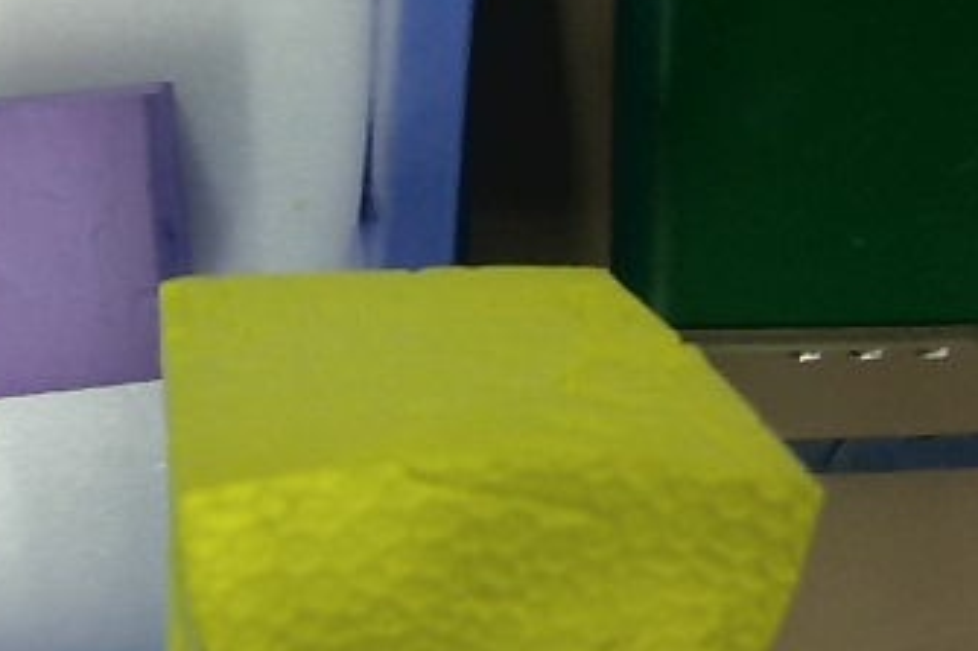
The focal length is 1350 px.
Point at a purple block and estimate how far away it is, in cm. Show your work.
Location: (18, 246)
Edge pixels: (9, 100), (42, 393)
Span in the image = √((42 − 9)² + (393 − 100)²) = 295 px
Physical span ≈ 6.2 cm
Distance from the camera = focal length × physical span / span in the image = 1350 × 6.2 / 295 = 28.4 cm
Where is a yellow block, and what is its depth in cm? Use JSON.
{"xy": [480, 614], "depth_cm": 12.6}
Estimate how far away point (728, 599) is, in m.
0.13
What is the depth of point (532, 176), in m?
0.36
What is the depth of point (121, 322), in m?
0.28
